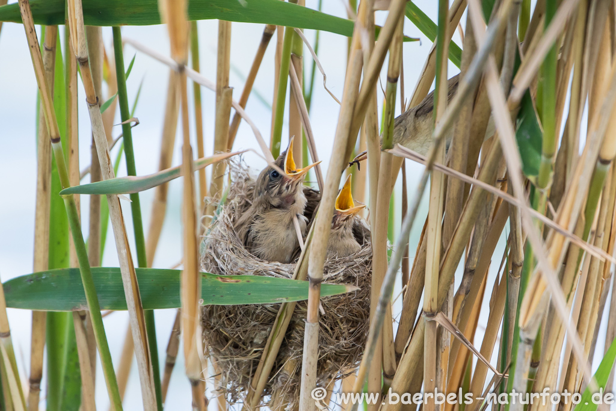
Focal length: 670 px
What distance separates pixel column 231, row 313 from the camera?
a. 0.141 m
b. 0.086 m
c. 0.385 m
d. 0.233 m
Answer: c
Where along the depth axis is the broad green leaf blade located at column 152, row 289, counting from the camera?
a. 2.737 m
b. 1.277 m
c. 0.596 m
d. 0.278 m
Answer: d
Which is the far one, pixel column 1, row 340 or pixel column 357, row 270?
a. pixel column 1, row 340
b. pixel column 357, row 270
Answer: b
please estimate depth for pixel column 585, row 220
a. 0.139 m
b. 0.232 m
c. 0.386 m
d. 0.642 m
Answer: b
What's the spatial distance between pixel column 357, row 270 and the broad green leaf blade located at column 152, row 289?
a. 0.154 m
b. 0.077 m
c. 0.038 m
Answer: a
